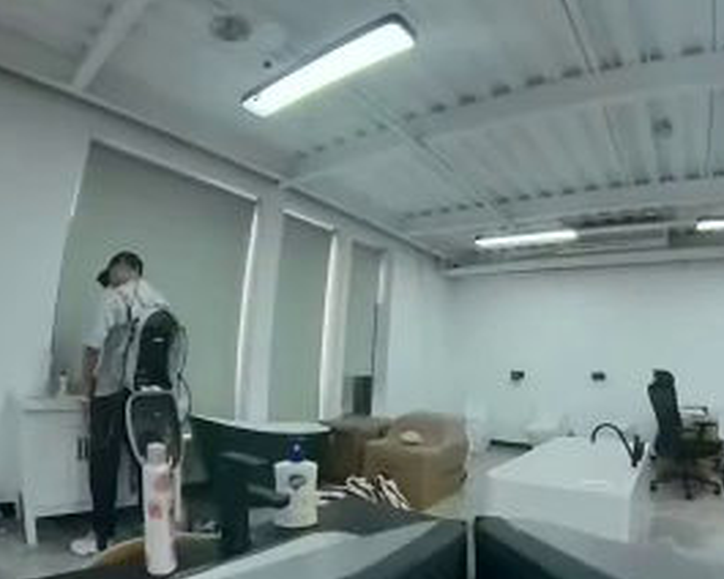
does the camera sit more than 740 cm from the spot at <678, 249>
No.

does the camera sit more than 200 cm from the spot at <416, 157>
Yes.

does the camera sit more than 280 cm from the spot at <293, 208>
Yes.

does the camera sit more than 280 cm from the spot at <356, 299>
Yes.

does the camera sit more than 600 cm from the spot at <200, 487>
No.

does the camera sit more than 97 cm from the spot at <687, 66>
Yes.

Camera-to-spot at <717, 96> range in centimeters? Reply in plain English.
That's 188 cm.

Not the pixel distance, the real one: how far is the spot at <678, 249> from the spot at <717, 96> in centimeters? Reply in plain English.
Approximately 246 cm.

